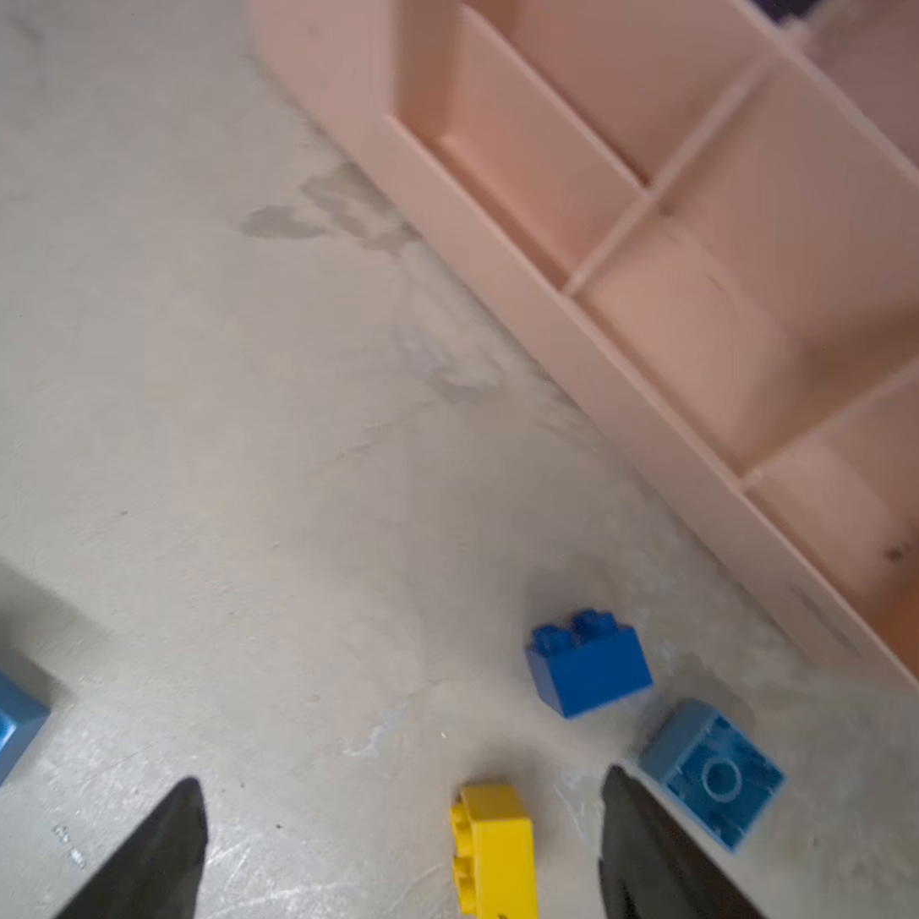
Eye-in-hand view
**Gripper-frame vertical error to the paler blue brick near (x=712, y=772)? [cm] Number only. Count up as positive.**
-8.2

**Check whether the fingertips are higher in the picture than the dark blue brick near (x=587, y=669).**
no

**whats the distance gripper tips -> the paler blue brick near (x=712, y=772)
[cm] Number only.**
15.6

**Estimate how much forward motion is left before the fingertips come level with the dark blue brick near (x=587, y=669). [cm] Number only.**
8.3

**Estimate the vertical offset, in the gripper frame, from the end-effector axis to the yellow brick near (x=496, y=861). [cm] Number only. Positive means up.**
-8.7

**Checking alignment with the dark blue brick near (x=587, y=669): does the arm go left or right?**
right

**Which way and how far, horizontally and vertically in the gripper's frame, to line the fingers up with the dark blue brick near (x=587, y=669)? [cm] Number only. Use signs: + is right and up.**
5.8, -4.2

